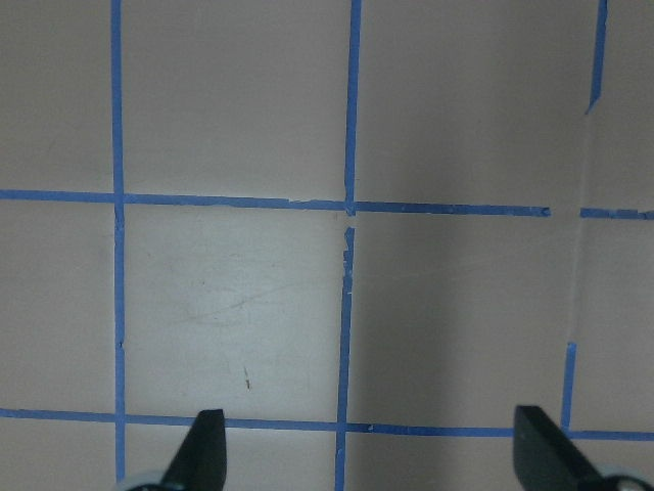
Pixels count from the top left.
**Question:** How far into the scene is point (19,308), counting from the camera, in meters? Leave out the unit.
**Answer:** 0.505

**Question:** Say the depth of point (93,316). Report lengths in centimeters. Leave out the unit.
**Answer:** 50.5

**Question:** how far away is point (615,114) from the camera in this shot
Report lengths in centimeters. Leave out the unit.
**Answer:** 47.4

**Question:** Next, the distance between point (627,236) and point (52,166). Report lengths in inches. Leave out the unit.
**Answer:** 23.5

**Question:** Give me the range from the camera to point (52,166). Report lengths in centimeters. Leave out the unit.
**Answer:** 48.8

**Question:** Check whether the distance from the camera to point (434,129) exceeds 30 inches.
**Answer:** No.

